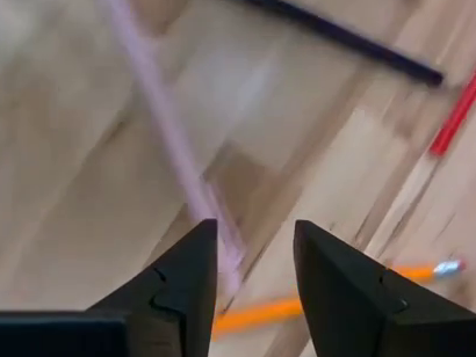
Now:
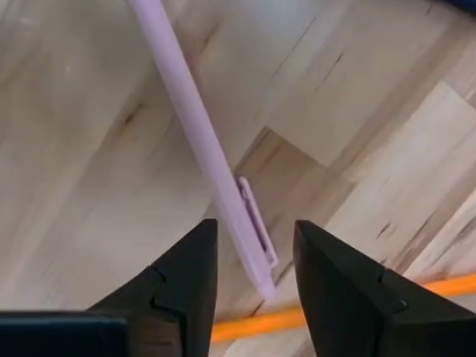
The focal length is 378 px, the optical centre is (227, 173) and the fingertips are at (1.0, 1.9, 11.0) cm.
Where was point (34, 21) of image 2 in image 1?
[39, 58]
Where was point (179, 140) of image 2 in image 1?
[155, 152]
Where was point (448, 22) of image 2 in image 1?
[356, 65]
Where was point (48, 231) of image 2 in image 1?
[39, 232]
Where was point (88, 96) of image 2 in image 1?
[81, 113]
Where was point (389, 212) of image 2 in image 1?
[334, 212]
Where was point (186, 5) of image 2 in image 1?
[158, 47]
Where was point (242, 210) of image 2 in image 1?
[210, 210]
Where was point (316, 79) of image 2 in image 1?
[263, 104]
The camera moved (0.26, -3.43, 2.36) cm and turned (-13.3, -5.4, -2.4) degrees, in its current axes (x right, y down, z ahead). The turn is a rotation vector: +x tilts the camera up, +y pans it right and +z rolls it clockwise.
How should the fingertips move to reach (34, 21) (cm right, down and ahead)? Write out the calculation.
Match in image 1: (39, 58)
Lens distortion: small
Without the rotation = (39, 58) rotated by (13.3, 5.4, 2.4) degrees = (72, -47)
Parallax in y = -47 − 21 = -68 px
Pixels from centre = -47 − 173 = -220 px
Depth = (focal length × move down − pixels from centre × move ahead) / parallax = (378 × (-3.43) − (-220) × 2.36) / (-68) = (-1296.54 − (-519.2)) / (-68) = -777.34 / (-68) = 11.4 cm
Right of the camera = (x − centre x) × depth / focal length = (34 − 227) × 11.4 / 378 = -5.8 cm
Down from the camera = (y − centre y) × depth / focal length = (21 − 173) × 11.4 / 378 = -4.6 cm
Offset = (right, down, depth) − fingertips = (-5.8, -4.6, 11.4) − (1.0, 1.9, 11.0) = (-6.8, -6.5, 0.4) cm
Would closing now pinch that exact spot? no
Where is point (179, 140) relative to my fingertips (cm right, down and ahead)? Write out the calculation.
Match in image 1: (155, 152)
Lens distortion: small
Without the rotation = (155, 152) rotated by (13.3, 5.4, 2.4) degrees = (192, 60)
Parallax in y = 60 − 140 = -80 px
Pixels from centre = 60 − 173 = -113 px
Depth = (focal length × move down − pixels from centre × move ahead) / parallax = (378 × (-3.43) − (-113) × 2.36) / (-80) = (-1296.54 − (-266.68)) / (-80) = -1029.86 / (-80) = 12.9 cm
Right of the camera = (x − centre x) × depth / focal length = (179 − 227) × 12.9 / 378 = -1.6 cm
Down from the camera = (y − centre y) × depth / focal length = (140 − 173) × 12.9 / 378 = -1.1 cm
Offset = (right, down, depth) − fingertips = (-1.6, -1.1, 12.9) − (1.0, 1.9, 11.0) = (-2.6, -3.0, 1.9) cm
Would closing now pinch that exact spot? no
